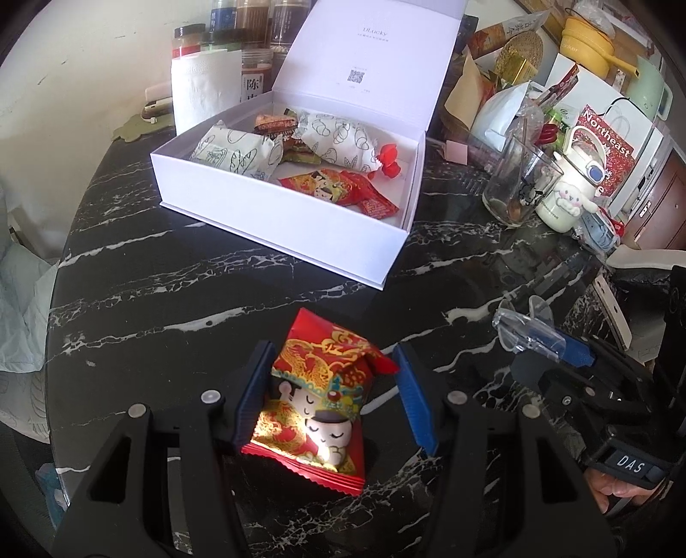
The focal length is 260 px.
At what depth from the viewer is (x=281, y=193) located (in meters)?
0.16

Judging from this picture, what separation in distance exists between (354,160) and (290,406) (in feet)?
0.83

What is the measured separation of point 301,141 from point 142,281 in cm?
20.8

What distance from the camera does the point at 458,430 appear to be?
59 millimetres

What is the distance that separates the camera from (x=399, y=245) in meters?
0.16

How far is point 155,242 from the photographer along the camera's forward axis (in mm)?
188

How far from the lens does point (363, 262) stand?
0.18 meters

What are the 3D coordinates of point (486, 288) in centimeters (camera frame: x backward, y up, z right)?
(-22.3, -1.2, 14.5)

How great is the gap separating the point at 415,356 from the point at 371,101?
32.0 cm

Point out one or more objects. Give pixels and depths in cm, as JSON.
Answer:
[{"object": "open white box", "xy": [300, 223], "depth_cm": 17.7}, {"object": "red snack packet", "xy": [320, 399], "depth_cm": 8.9}, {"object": "black marble table", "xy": [172, 292], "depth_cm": 16.6}, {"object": "paper roll", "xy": [206, 90], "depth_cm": 21.9}]

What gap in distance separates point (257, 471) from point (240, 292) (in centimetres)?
12.0

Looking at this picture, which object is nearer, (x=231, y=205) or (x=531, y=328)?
(x=531, y=328)

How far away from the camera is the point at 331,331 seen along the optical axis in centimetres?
11.2

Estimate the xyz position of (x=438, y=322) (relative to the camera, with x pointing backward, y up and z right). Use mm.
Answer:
(-192, -36, 81)

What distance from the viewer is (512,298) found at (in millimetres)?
222

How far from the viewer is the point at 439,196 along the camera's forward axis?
11.84 inches

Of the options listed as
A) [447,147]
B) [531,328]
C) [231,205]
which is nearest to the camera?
[531,328]

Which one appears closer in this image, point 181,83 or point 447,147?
point 181,83
